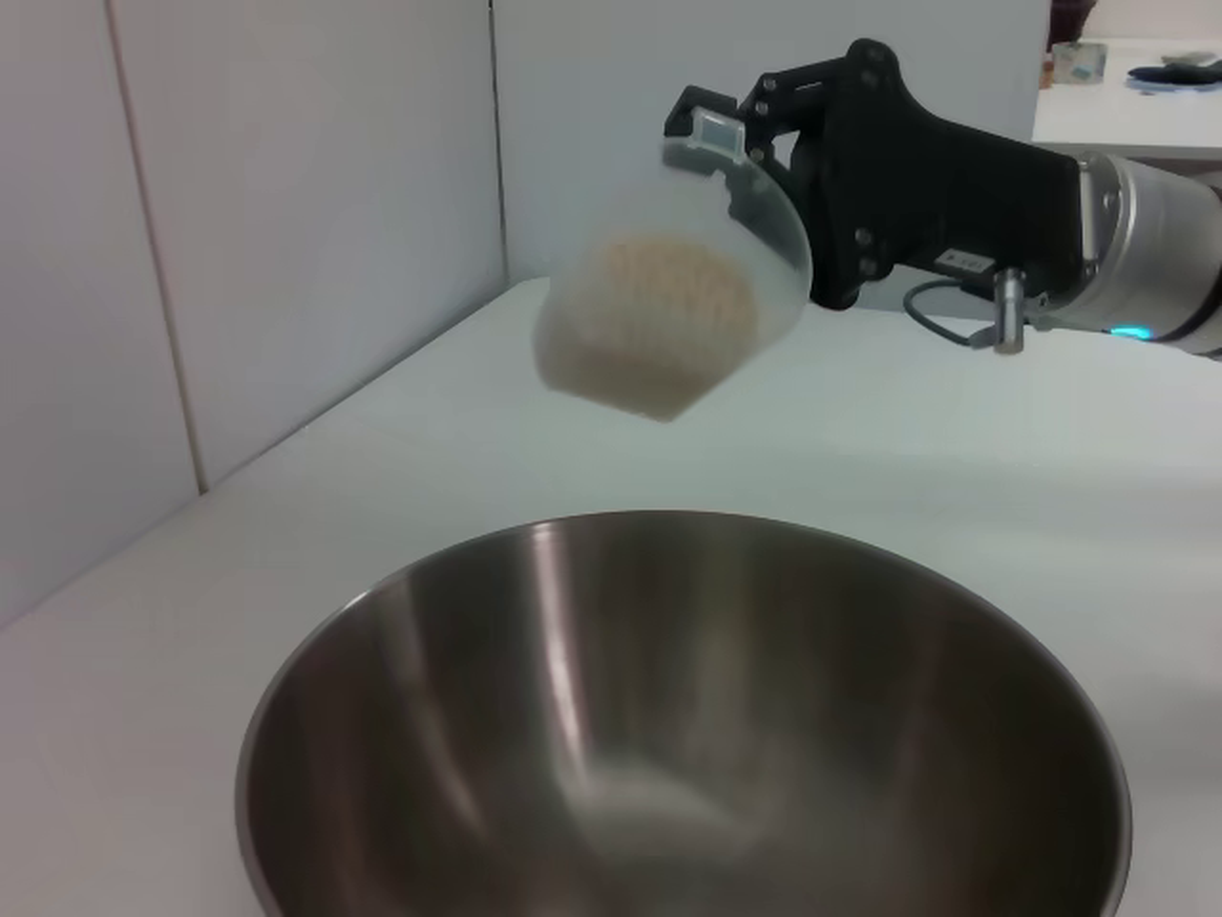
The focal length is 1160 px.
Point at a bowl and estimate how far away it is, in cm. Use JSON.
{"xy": [621, 715], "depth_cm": 40.8}
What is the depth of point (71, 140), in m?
0.49
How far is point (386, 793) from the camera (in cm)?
35.0
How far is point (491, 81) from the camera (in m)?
0.85
